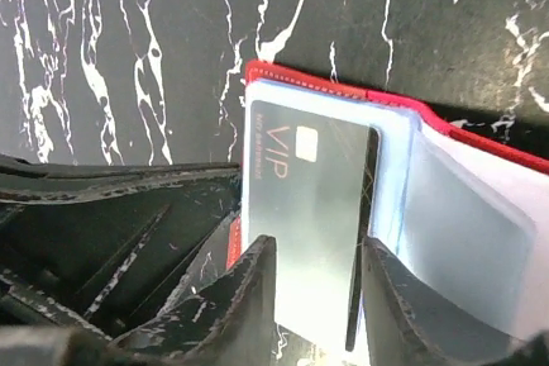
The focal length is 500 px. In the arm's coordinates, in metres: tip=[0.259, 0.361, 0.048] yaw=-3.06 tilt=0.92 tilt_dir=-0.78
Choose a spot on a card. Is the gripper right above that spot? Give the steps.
Card: pixel (309, 195)
Spot straight below the gripper: (364, 234)
Offset right in the picture ≈ -0.022 m
Offset up in the picture ≈ 0.011 m
Picture right, in the arm's axes = (cos(yaw), sin(yaw)) = (cos(-3.06), sin(-3.06)) = (-0.997, -0.082)
Picture up, in the arm's axes = (-sin(yaw), cos(yaw)) = (0.082, -0.997)
Move = offset right × picture right + offset up × picture up = -0.022 × (-0.997, -0.082) + 0.011 × (0.082, -0.997) = (0.023, -0.009) m
New position = tip + move = (0.259, 0.361) + (0.023, -0.009) = (0.282, 0.352) m
Length of the move = √(0.023² + (-0.009)²) = 0.025 m
Lined up (within 0.02 m)? 0.025 ≥ 0.02, so no
